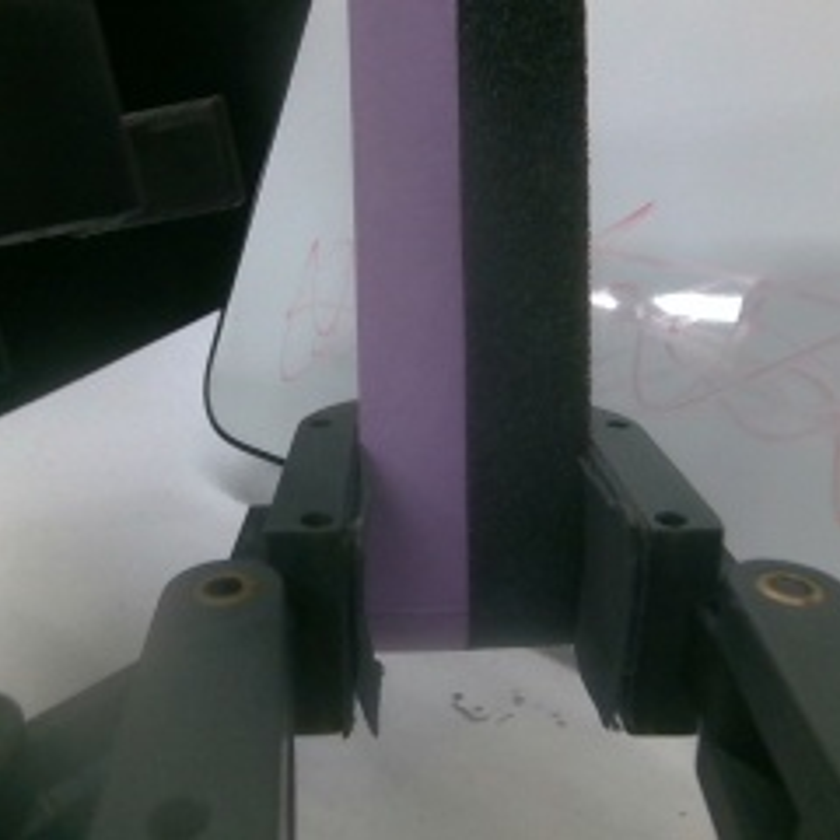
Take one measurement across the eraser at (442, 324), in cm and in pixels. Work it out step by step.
Real span ~ 2.3 cm
Edge pixels: (357, 325), (585, 323)
Span in the image = sqrt((585 - 357)**2 + (325 - 323)**2) = 228 px
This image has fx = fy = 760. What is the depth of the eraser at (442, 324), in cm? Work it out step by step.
Distance from the camera = focal length * real span / span in the image = 760 * 2.3 / 228 = 7.7 cm
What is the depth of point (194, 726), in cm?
5.0
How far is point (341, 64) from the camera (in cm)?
30.3
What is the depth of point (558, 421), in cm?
8.0
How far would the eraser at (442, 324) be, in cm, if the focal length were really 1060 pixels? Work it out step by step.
Distance from the camera = focal length * real span / span in the image = 1060 * 2.3 / 228 = 10.7 cm
